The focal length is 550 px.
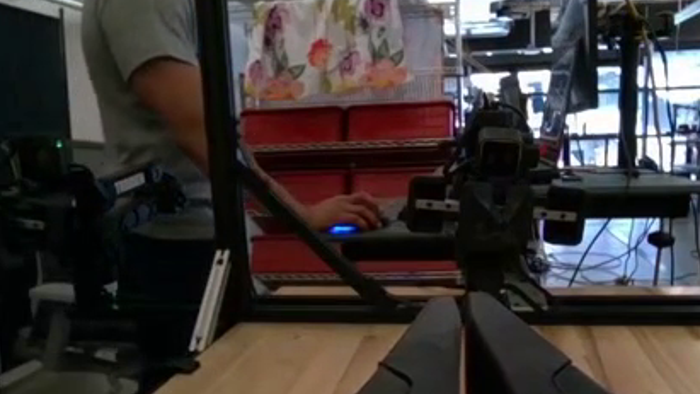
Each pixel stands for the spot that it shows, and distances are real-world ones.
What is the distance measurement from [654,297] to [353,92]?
6.624 feet

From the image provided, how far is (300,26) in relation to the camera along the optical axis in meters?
2.643

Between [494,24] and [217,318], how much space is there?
4630mm

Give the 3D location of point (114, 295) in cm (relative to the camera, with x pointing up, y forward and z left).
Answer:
(-16.1, 91.5, 37.7)

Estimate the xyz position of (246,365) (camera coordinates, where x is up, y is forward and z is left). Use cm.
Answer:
(-20.0, 65.4, 12.1)

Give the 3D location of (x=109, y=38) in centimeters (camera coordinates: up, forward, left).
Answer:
(26.3, 96.9, 39.8)

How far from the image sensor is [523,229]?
0.567m

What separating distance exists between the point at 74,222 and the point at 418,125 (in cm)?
198.9

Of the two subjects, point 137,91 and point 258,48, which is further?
point 258,48

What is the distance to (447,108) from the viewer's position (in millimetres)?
2644

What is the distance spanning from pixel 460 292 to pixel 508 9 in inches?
176.34

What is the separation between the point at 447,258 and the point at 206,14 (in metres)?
0.598

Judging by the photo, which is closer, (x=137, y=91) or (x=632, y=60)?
(x=137, y=91)

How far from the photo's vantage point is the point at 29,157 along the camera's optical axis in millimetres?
817

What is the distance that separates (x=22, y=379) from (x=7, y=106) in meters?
1.260

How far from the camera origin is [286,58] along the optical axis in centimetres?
266.4

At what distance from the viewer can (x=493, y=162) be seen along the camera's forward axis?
23.62 inches

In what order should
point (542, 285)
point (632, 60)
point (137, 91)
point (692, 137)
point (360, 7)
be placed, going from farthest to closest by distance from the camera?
point (692, 137), point (360, 7), point (632, 60), point (137, 91), point (542, 285)

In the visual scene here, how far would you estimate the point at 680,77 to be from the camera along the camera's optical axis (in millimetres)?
4716

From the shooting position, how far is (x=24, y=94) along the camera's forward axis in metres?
2.703

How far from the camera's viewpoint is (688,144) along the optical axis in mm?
4528

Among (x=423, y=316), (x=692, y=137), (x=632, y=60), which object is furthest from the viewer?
(x=692, y=137)
